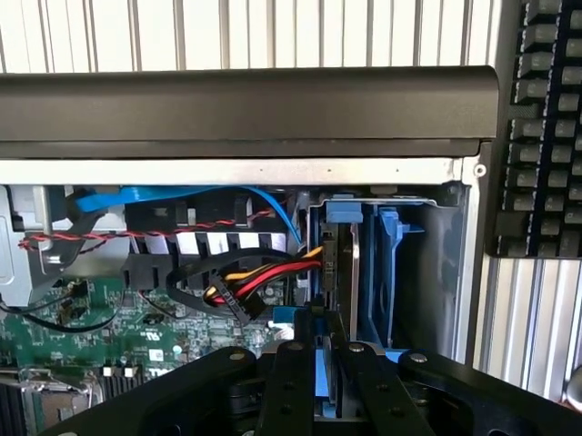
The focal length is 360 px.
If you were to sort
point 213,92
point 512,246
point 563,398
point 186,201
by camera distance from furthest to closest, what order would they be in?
point 563,398, point 512,246, point 186,201, point 213,92

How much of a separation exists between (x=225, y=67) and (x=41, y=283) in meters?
0.225

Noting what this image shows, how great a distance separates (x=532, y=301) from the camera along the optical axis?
13.14 inches

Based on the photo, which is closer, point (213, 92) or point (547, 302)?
point (213, 92)

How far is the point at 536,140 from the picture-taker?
0.910 ft

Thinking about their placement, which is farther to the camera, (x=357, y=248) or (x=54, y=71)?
(x=54, y=71)

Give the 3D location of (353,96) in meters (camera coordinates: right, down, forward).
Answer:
(0.025, -0.050, 0.144)

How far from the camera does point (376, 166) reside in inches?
5.84

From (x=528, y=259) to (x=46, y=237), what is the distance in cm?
34.8

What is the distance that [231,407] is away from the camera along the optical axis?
0.316 feet

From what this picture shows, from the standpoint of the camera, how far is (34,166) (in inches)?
6.20

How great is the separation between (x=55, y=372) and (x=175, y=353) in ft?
0.409

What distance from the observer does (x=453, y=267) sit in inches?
6.84

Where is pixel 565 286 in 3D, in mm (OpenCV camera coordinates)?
(255, 60, 329)

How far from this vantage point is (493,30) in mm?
295

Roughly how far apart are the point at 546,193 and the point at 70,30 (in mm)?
425

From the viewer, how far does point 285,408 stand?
2.98 inches

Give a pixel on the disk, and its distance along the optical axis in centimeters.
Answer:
(338, 264), 17.8 centimeters
